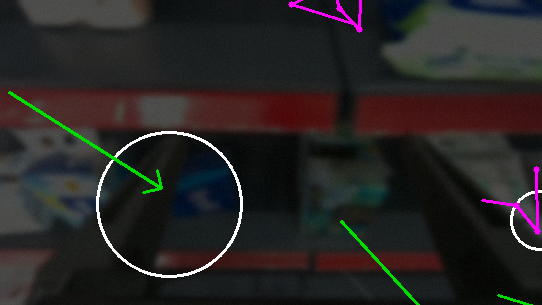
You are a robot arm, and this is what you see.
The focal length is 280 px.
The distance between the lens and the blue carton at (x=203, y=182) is 57.1 cm.
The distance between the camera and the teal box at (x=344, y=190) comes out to 48.2 cm.
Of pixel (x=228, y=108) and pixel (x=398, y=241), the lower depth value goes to pixel (x=228, y=108).
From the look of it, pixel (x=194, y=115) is 29.3 cm from the camera.
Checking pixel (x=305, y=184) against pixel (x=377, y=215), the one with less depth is pixel (x=305, y=184).
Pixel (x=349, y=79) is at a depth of 29.7 cm.
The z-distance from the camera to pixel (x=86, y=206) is 55.6 cm.
